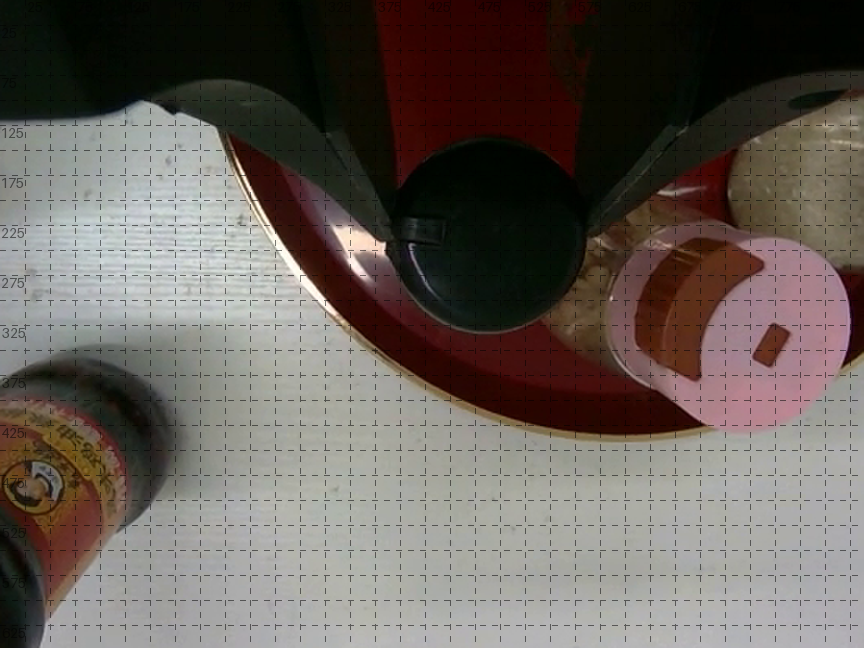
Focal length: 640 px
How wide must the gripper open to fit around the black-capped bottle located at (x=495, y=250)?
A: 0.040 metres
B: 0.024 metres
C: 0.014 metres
A: 0.040 metres

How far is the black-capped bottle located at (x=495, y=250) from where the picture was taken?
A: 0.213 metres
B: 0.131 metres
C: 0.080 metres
B: 0.131 metres

